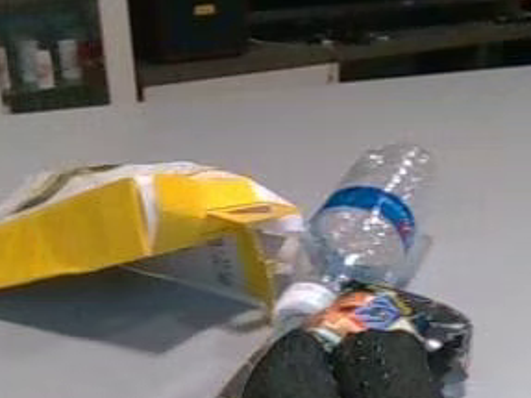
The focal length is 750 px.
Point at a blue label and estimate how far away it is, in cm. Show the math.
Location: (374, 200)
Opposite edges: (336, 193), (416, 228)
Size in pixels = √((416 − 336)² + (228 − 193)²) = 87 px
Physical size ≈ 4.2 cm
Distance from the camera = focal length × physical size ÷ size in pixels = 750 × 4.2 ÷ 87 = 36.2 cm
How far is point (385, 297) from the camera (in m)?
0.285
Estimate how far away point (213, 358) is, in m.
0.328
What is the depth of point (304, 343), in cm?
8.8
